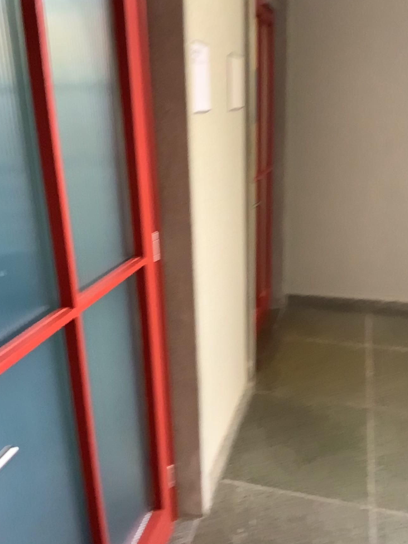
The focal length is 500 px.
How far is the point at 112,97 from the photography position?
131cm

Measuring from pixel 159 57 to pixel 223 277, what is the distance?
1.03 m

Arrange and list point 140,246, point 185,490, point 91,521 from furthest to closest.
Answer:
point 185,490, point 140,246, point 91,521

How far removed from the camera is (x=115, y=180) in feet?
4.63

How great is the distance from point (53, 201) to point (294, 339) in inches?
106

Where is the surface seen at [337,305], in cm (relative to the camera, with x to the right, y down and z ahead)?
(104, 26, 393)

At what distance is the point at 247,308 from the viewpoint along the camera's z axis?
284 centimetres

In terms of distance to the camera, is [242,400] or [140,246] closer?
[140,246]

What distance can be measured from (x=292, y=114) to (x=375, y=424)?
222 cm

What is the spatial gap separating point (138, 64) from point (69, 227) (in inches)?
20.6

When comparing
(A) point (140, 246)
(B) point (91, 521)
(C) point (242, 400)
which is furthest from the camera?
(C) point (242, 400)

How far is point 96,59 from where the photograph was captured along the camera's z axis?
143cm

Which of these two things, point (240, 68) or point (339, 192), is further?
point (339, 192)

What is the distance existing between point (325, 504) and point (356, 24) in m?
2.96

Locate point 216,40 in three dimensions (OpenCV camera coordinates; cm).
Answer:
(5, -89, 195)

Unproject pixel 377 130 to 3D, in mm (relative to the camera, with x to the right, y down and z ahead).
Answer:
(1205, -982, 3523)

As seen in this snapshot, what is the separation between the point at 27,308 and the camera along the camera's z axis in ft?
3.32

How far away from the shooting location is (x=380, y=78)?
3422mm

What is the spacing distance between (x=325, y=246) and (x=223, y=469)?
215cm

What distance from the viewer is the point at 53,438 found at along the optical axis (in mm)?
1137

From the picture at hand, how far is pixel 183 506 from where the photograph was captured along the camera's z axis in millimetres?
1941

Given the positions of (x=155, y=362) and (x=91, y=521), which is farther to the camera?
(x=155, y=362)

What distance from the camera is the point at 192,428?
1.83 meters
